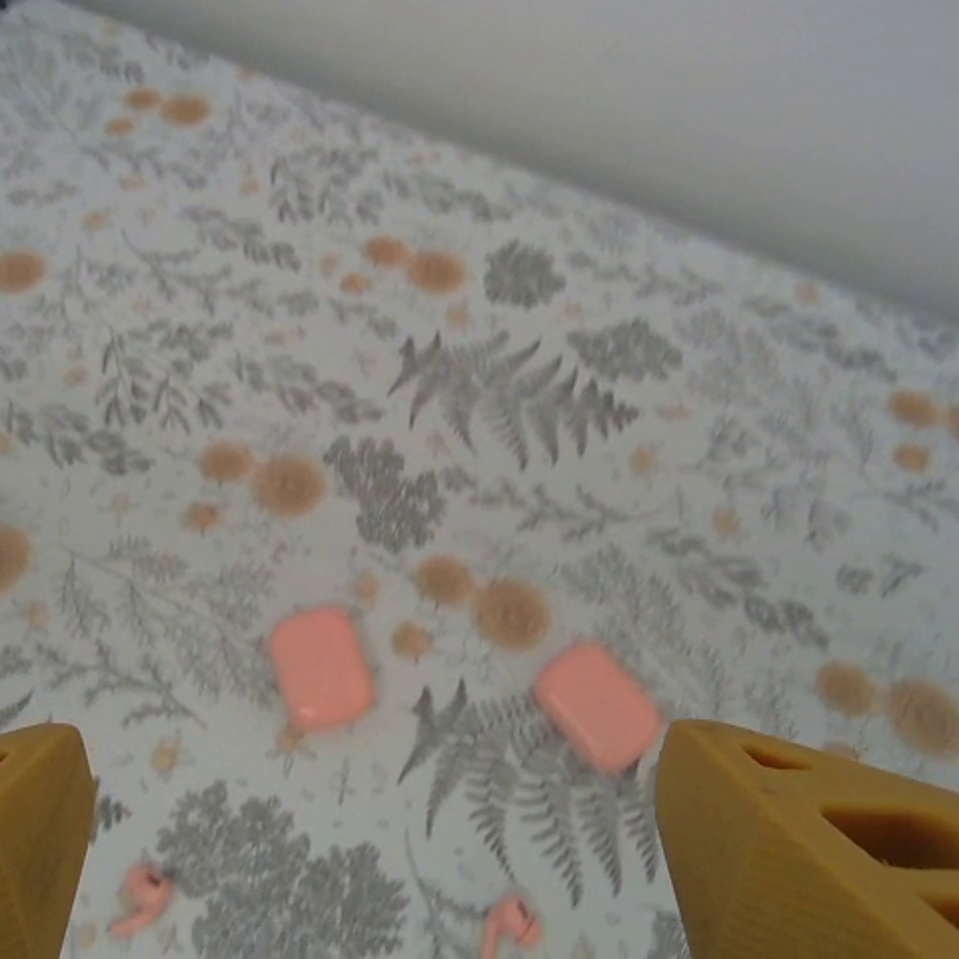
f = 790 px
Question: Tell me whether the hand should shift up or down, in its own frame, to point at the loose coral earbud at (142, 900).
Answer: You'd move down.

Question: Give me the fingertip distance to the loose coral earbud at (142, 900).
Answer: 323 mm in a straight line.

